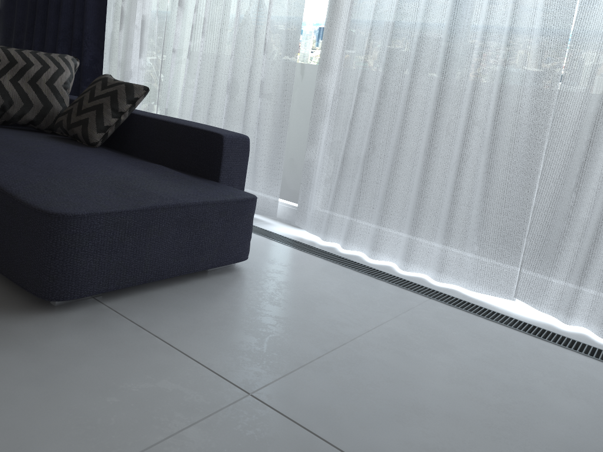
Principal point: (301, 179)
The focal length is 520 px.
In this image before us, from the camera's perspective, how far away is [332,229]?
2.57m

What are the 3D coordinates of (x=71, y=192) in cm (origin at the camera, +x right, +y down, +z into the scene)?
(-71, 4, 161)

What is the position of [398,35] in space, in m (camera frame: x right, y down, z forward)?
(0.43, -0.64, 2.30)

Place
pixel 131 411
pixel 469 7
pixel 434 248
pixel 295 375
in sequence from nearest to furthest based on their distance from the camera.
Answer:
pixel 131 411 < pixel 295 375 < pixel 469 7 < pixel 434 248

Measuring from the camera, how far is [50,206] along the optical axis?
145 centimetres

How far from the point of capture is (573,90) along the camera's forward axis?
1922 mm

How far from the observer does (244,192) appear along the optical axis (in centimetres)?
204

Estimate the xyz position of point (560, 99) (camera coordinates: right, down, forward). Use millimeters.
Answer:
(965, -298, 1939)

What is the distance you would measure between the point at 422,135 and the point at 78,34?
283 centimetres

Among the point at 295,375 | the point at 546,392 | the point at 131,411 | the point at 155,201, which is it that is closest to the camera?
the point at 131,411

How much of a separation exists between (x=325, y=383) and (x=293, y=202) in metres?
1.66

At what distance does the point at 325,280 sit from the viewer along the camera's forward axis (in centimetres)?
207

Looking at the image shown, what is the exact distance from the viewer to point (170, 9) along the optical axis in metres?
3.32

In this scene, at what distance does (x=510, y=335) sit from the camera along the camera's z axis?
1.80 metres

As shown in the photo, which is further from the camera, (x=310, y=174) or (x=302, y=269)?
(x=310, y=174)

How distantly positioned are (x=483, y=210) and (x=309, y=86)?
118 centimetres

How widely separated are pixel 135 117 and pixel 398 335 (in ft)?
5.31

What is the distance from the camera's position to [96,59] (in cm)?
375

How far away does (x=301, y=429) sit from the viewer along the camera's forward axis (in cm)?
111

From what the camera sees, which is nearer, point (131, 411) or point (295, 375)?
point (131, 411)

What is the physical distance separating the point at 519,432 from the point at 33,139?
83.4 inches

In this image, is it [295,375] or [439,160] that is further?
[439,160]

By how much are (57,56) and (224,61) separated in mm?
911
